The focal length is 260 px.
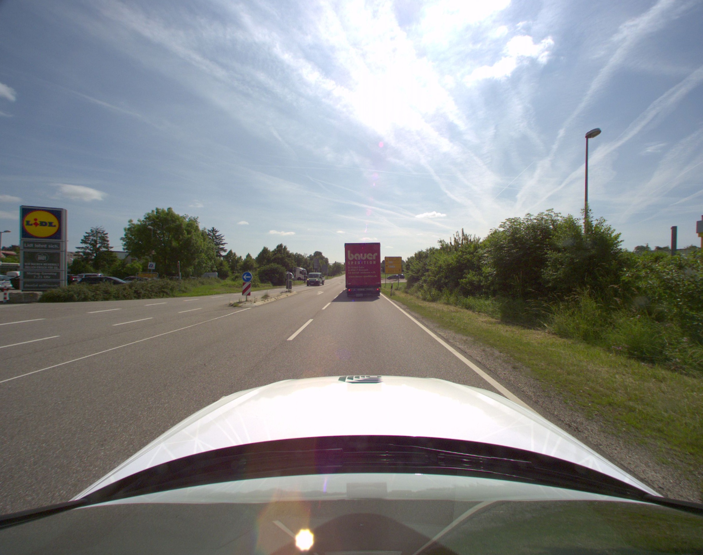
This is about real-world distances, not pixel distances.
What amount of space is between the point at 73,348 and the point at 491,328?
10.4 metres

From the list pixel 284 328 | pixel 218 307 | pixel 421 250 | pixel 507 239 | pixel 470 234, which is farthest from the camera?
pixel 421 250

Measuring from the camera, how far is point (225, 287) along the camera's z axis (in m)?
31.3

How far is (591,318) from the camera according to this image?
21.0 feet

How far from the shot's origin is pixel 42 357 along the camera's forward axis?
5.11m

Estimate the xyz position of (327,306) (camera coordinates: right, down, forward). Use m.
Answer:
(-1.49, 1.56, 13.62)

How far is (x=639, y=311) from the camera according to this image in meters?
6.19

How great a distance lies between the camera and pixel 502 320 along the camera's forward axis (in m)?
9.38

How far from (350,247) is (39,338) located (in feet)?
47.9

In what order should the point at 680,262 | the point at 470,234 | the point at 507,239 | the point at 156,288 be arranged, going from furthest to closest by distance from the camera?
the point at 470,234 → the point at 156,288 → the point at 507,239 → the point at 680,262

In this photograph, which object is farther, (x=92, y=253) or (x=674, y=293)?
(x=92, y=253)

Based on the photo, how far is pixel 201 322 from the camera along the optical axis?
917cm

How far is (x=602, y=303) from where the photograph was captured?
21.1 ft

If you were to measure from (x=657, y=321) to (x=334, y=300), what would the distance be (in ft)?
45.8

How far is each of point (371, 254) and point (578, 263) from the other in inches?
479

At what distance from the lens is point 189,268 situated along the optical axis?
29051 millimetres

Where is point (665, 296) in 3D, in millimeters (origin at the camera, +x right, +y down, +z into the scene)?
(6023, 404, 5121)

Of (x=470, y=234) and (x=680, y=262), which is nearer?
(x=680, y=262)

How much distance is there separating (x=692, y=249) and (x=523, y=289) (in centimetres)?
500

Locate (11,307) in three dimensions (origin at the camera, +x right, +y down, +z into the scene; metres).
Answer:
(-17.76, 1.60, 13.54)

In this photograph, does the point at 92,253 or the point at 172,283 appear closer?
the point at 172,283

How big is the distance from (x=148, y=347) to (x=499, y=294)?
10.5m

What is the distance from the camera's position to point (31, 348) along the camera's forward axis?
5875mm
